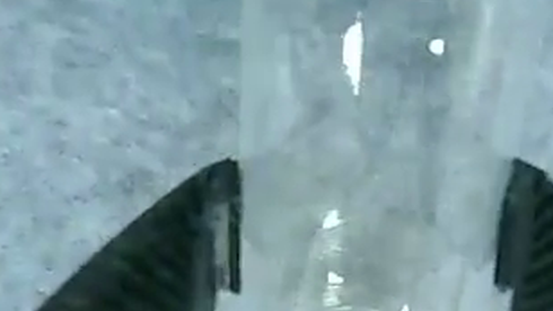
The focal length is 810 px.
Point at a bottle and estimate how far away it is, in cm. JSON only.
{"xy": [372, 87], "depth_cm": 12.9}
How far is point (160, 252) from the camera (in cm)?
10.1
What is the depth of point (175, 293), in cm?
9.5
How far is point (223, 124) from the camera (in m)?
0.141
